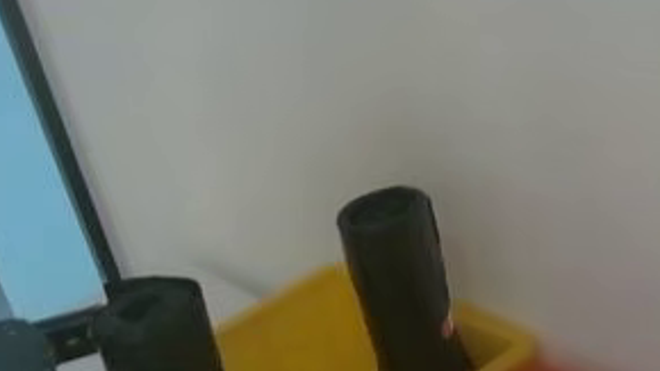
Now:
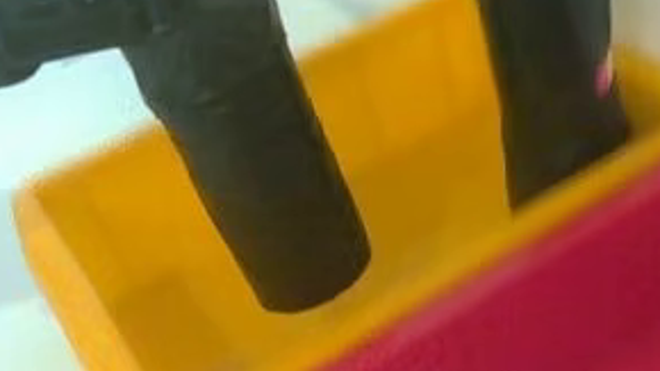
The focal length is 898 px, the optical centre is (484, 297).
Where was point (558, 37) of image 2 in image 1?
[413, 306]
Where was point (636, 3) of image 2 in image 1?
[465, 273]
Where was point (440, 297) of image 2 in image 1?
out of view
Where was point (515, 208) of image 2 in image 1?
out of view
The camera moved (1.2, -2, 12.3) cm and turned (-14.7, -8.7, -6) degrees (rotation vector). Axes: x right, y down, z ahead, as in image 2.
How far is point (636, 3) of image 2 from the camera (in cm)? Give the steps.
Match in image 1: (465, 273)
Lens distortion: small
Without the rotation = (465, 273) rotated by (14.7, 8.7, 6) degrees = (620, 40)
Parallax in y = 40 - 3 = 37 px
Pixels from centre = 40 - 297 = -257 px
Depth = (focal length * move down - pixels from centre * move ahead) / parallax = (898 * (-2) - (-257) * 12.3) / 37 = (-1796 - (-3161.1)) / 37 = 1365.1 / 37 = 36.9 cm
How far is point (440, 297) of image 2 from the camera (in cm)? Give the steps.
Match in image 1: out of view, so can't triangulate
Depth: about 29.0 cm
